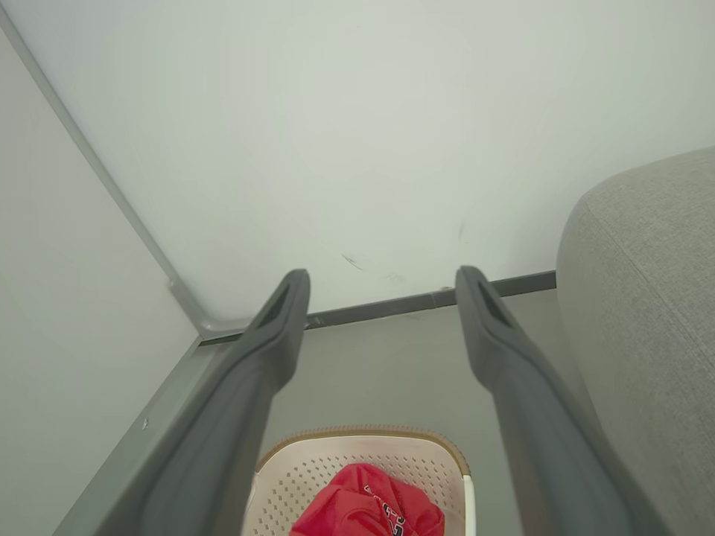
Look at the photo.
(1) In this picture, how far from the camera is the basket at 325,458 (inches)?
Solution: 21 inches
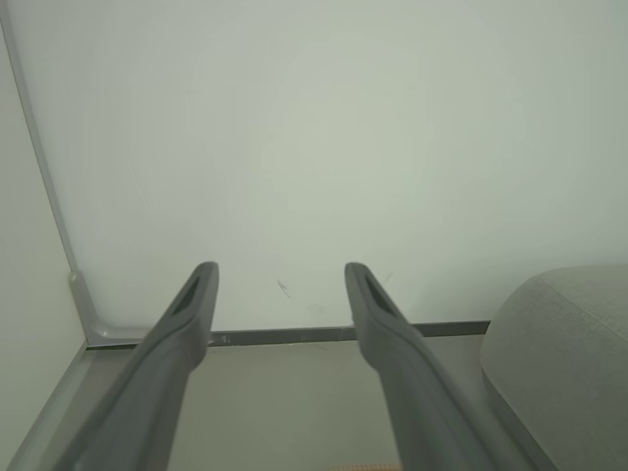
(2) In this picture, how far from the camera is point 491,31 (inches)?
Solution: 25 inches
